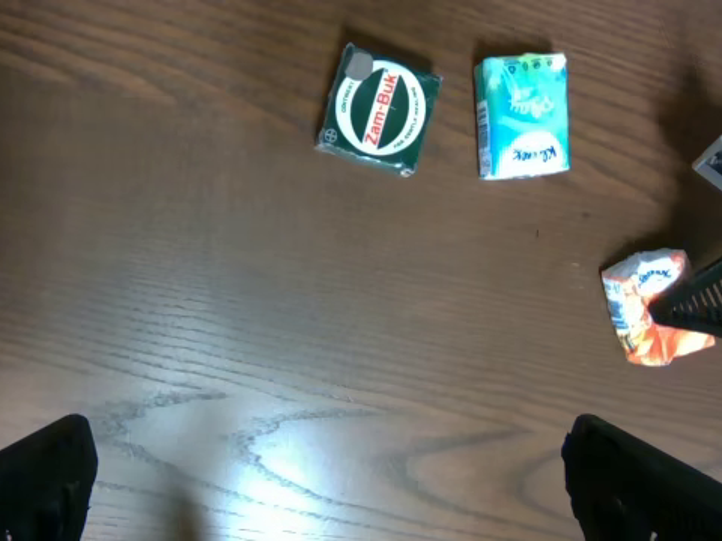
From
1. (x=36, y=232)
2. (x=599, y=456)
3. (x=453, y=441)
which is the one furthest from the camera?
(x=453, y=441)

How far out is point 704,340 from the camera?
365 mm

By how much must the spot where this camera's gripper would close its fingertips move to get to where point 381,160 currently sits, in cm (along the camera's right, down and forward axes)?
(2.0, -10.2, 20.8)

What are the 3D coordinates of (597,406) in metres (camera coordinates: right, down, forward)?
(0.180, 0.104, 0.385)

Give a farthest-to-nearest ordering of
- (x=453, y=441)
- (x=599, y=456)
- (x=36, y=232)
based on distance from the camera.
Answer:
(x=453, y=441)
(x=36, y=232)
(x=599, y=456)

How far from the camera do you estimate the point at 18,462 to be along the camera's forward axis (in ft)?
0.24

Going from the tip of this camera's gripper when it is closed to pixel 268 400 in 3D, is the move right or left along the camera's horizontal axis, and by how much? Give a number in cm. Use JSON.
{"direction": "left", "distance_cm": 5.6}

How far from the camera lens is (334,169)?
1.057 ft

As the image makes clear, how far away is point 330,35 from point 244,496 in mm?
318

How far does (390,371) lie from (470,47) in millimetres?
227

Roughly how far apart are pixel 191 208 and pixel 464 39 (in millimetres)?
210

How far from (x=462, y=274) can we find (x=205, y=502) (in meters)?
0.24

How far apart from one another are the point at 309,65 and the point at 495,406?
10.74 inches

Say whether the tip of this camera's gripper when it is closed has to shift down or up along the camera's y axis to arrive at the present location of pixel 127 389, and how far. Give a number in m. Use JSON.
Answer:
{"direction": "down", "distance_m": 0.046}

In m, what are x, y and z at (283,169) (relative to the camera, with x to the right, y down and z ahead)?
(-0.051, -0.066, 0.316)

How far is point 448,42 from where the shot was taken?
1.069ft

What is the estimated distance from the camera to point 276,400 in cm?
33.5

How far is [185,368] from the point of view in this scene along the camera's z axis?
1.049 feet

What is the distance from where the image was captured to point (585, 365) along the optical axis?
1.239 ft

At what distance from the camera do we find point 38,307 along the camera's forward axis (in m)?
0.30

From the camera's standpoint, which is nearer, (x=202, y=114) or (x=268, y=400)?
(x=202, y=114)

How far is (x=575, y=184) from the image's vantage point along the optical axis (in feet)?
1.17

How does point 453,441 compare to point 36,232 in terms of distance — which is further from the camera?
point 453,441

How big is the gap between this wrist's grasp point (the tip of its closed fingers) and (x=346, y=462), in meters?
0.28

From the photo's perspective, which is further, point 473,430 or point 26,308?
point 473,430

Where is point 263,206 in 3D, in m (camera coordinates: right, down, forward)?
(-0.064, -0.042, 0.316)

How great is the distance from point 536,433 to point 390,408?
11.7 cm
